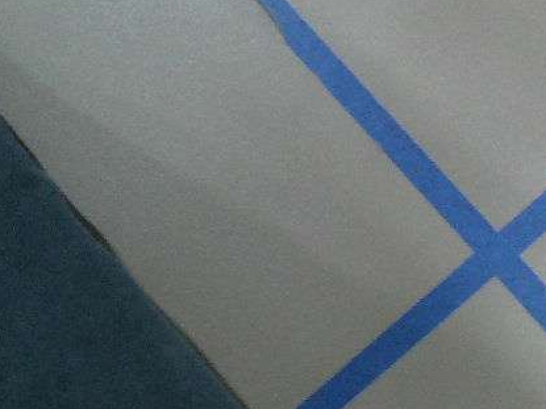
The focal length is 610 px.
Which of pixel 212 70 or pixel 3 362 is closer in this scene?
pixel 3 362

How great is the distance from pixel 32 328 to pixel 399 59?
5.89 inches

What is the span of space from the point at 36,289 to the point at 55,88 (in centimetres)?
7.4

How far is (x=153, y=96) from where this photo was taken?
21.9cm

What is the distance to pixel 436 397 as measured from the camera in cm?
19.5

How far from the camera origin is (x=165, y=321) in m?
0.194

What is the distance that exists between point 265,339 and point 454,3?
0.432ft

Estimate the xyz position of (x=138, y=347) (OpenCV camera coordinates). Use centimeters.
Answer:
(-4.2, 4.5, 19.0)

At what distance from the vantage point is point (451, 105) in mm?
206

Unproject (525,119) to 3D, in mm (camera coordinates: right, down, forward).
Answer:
(84, -29, 203)

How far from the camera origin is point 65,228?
203 mm

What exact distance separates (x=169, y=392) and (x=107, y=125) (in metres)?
0.096

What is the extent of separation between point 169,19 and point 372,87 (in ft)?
0.251

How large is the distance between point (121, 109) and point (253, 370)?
102 mm

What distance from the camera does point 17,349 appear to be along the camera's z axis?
0.192 m

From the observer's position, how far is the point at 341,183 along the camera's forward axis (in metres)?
0.207

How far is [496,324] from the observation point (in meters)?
0.195

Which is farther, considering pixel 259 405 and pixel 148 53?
pixel 148 53

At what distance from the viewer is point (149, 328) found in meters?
0.192

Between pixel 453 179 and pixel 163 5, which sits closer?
pixel 453 179

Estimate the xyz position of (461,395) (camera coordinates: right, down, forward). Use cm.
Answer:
(6.2, 6.2, 19.4)
